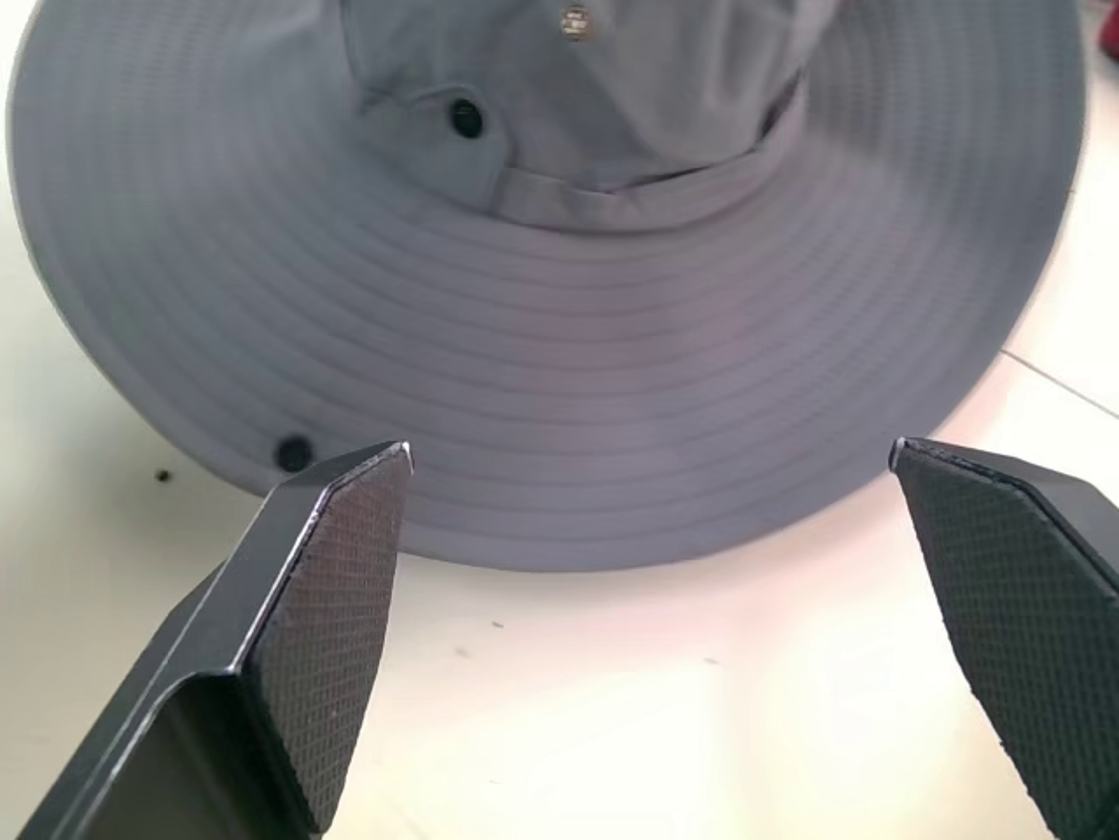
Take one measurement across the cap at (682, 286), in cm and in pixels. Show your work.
True span: about 23.3 cm
Edge pixels: (46, 286), (1034, 286)
Span in the image = 1034 - 46 = 988 px
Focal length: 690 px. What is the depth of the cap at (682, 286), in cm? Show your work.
Distance from the camera = focal length * true span / span in the image = 690 * 23.3 / 988 = 16.3 cm
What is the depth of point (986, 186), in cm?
18.1
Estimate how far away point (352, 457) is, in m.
0.09
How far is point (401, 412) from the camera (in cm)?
15.0
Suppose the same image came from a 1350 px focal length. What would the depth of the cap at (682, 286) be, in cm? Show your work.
Distance from the camera = focal length * true span / span in the image = 1350 * 23.3 / 988 = 31.8 cm
